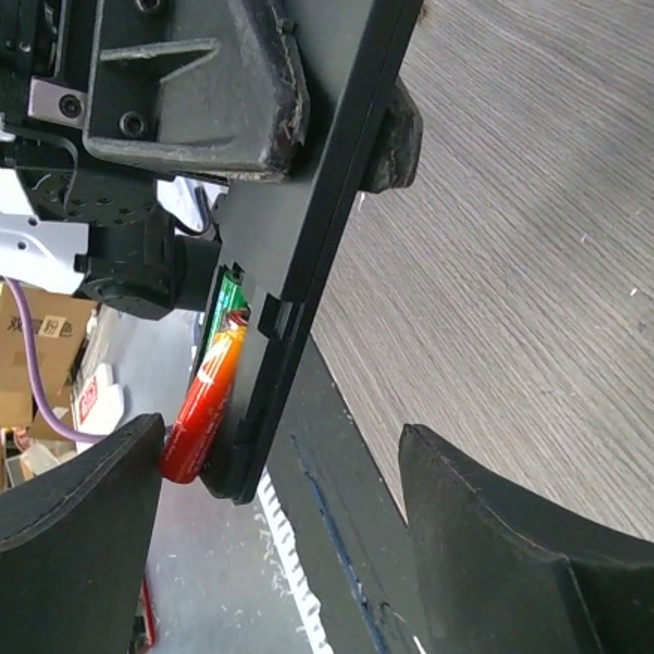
The camera sees the orange-red battery at a depth of 0.130 m.
End to end, the orange-red battery spans about 0.043 m.
